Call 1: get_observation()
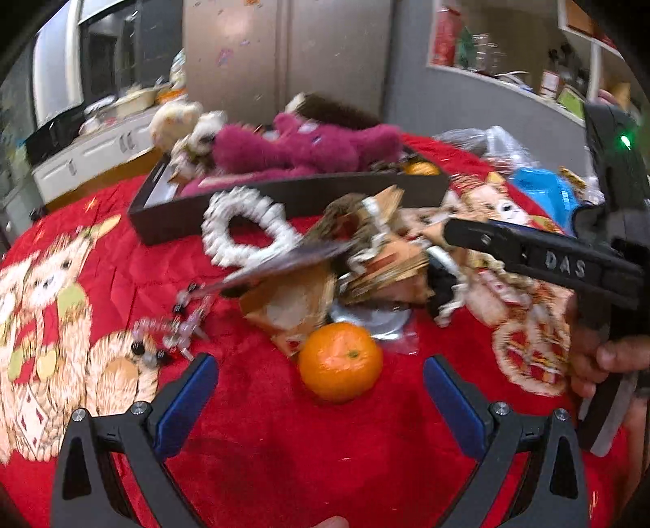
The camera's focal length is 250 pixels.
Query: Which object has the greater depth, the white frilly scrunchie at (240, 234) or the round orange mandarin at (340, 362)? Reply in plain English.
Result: Seen from the camera, of the white frilly scrunchie at (240, 234) and the round orange mandarin at (340, 362) the further one is the white frilly scrunchie.
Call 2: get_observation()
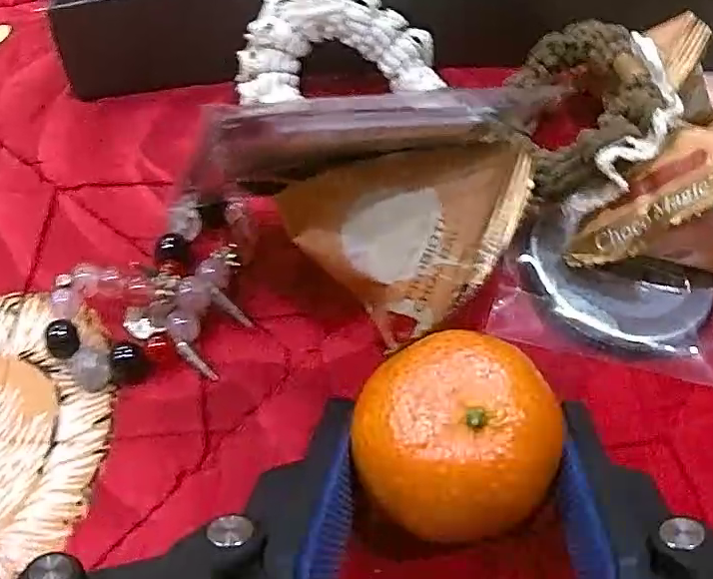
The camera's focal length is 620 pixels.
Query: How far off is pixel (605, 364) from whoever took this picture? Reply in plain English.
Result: Pixel (605, 364) is at a depth of 5.5 inches.
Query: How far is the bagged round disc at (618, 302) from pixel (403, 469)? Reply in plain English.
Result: The bagged round disc at (618, 302) and pixel (403, 469) sit about 3.2 inches from each other.
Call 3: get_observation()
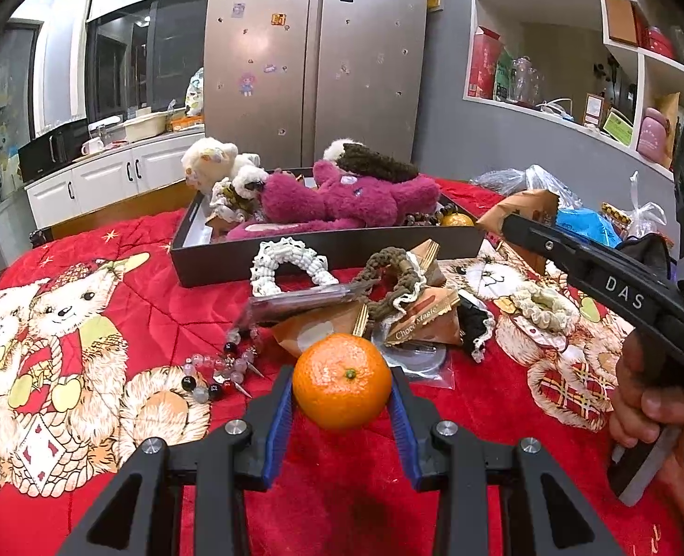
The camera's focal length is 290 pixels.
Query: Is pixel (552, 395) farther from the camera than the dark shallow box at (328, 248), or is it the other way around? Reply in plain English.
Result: Given pixel (552, 395) and the dark shallow box at (328, 248), the farther one from the lens is the dark shallow box at (328, 248).
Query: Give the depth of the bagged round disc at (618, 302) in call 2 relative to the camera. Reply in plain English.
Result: The camera sees the bagged round disc at (618, 302) in call 2 at a depth of 5.7 inches.
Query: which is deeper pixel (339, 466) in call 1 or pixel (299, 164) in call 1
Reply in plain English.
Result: Comparing pixel (299, 164) in call 1 and pixel (339, 466) in call 1, the more distant object is pixel (299, 164) in call 1.
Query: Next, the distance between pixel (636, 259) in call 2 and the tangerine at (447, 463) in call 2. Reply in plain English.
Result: Straight-line distance, pixel (636, 259) in call 2 to the tangerine at (447, 463) in call 2: 3.4 inches.
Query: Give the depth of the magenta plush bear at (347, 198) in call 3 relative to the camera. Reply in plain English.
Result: The magenta plush bear at (347, 198) in call 3 appears at a camera distance of 10.5 inches.
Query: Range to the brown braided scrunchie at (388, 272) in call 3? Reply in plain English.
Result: Measured from the camera, the brown braided scrunchie at (388, 272) in call 3 is 9.2 inches away.
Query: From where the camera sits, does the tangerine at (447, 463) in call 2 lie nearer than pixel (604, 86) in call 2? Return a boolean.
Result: true
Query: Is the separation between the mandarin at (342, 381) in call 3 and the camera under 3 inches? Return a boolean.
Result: false
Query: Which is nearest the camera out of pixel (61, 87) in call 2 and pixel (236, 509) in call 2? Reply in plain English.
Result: When pixel (61, 87) in call 2 and pixel (236, 509) in call 2 are compared by distance to the camera, the closer is pixel (236, 509) in call 2.
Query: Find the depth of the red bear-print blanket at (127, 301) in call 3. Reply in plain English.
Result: From the lens, the red bear-print blanket at (127, 301) in call 3 is about 8.1 inches away.
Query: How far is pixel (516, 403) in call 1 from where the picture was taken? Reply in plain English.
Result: Along the camera's viewing axis, pixel (516, 403) in call 1 is 4.2 inches out.
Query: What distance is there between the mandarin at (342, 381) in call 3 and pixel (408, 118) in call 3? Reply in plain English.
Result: Straight-line distance, the mandarin at (342, 381) in call 3 to pixel (408, 118) in call 3: 51.4 inches.
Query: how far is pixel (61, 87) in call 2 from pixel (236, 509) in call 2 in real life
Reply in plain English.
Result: The estimated distance from pixel (61, 87) in call 2 to pixel (236, 509) in call 2 is 6.9 inches.
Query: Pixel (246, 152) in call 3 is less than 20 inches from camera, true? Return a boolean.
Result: false
